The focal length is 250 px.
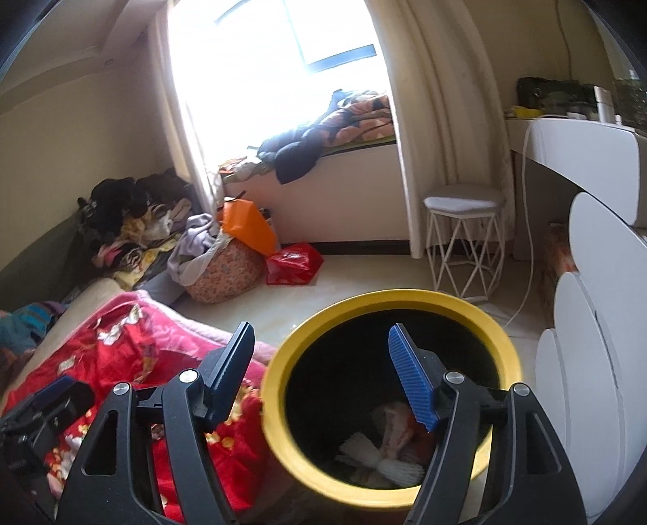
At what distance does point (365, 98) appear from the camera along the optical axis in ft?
3.554

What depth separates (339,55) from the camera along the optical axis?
1.456 meters

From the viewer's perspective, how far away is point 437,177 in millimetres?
999

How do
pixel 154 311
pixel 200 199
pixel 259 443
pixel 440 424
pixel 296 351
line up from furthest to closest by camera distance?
pixel 200 199 > pixel 154 311 > pixel 296 351 > pixel 259 443 > pixel 440 424

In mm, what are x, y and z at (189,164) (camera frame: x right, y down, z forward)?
(-1006, -761, 1568)

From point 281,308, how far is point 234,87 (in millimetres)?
2171

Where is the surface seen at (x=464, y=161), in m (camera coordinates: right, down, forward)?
(0.648, -0.474, 0.925)

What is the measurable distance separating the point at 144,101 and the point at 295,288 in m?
2.733

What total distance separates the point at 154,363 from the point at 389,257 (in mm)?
1340

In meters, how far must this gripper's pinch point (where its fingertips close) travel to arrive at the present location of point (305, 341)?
0.177

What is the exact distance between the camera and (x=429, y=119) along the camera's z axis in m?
0.870

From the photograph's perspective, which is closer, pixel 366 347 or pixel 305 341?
pixel 305 341

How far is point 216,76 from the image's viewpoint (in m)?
1.625

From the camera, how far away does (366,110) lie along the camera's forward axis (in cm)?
109.1

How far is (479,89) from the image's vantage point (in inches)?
27.48

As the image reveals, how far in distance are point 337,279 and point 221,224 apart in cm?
83.0

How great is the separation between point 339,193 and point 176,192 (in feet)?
4.227

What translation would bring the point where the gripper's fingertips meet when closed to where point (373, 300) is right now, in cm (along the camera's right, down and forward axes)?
(6.7, 1.1, 19.8)

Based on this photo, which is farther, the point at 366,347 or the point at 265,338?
the point at 265,338

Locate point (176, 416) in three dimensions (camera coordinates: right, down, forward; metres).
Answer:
(-0.043, 0.045, 0.054)

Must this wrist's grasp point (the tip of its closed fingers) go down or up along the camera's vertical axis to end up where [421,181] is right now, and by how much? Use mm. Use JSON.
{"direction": "up", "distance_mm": 402}

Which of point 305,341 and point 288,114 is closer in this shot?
point 305,341

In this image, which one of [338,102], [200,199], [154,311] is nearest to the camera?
[154,311]

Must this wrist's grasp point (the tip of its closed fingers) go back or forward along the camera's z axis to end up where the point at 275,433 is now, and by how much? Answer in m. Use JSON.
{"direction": "forward", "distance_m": 0.053}

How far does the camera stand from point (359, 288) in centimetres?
127.4

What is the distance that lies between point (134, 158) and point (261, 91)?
4.988ft

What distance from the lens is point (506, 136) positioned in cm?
75.7
